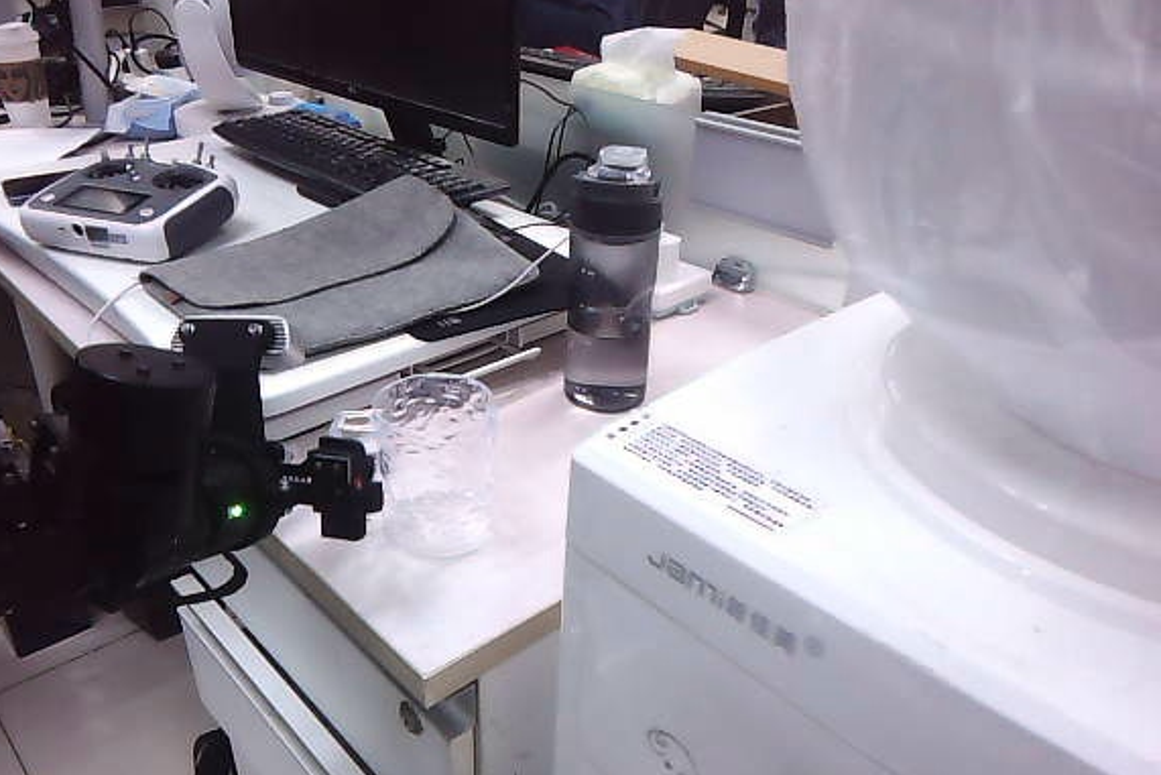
1. Supposing the image were spun a quarter turn four times, would the plastic mug located at x=11, y=47 lie to the right or left of the smoky-grey bottle located at x=617, y=206?
left
2. Under the convention that brightness falls off with distance from the lens in a depth image, which object shows up more brightly, the smoky-grey bottle located at x=617, y=206 or the plastic mug located at x=11, y=47?
the smoky-grey bottle
3. Switching sharp focus from the smoky-grey bottle located at x=617, y=206 to the plastic mug located at x=11, y=47, should the focus distance move nearer or farther?
farther
4. Suppose a hand passes sideways just in front of the lens, blocking the plastic mug located at x=11, y=47 earlier than the smoky-grey bottle located at x=617, y=206. From which side, right or left, did it enter?
left
